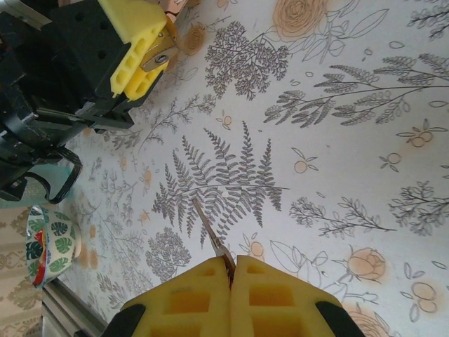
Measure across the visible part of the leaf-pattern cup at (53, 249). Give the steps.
True size ~ 9.4 cm
Endpoints: (53, 211), (53, 279)
Apparent size = 279 - 211 = 68 px
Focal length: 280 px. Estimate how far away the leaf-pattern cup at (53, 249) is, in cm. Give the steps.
Depth = focal length * true size / apparent size = 280 * 9.4 / 68 = 38.7 cm
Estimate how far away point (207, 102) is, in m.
0.23
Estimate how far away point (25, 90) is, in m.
0.16
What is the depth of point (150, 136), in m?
0.29
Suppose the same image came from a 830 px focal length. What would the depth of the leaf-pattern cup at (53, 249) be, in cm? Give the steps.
Depth = focal length * true size / apparent size = 830 * 9.4 / 68 = 114.7 cm
